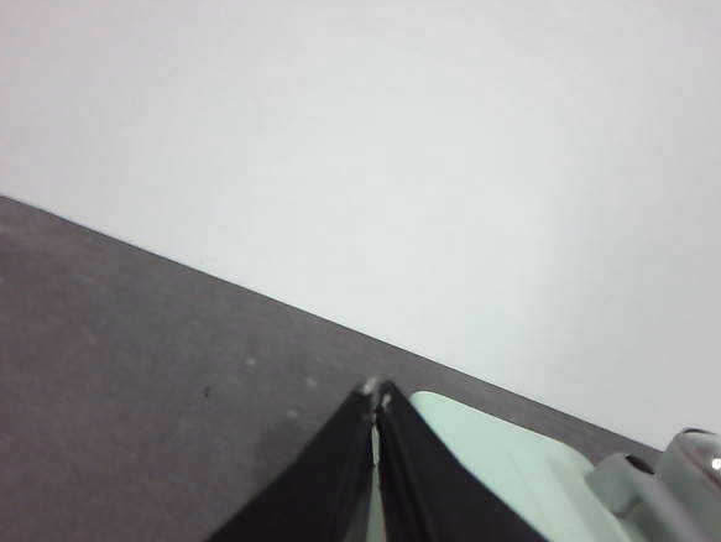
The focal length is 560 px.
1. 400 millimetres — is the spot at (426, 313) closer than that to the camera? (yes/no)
No.
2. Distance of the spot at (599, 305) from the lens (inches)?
30.7 inches, roughly.
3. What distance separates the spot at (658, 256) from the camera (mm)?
Depth: 764 millimetres.
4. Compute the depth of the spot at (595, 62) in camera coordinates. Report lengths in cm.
I'd estimate 68.2 centimetres.
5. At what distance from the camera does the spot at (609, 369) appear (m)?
Looks like 0.811 metres.
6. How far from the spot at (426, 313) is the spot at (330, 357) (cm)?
~17.8 centimetres
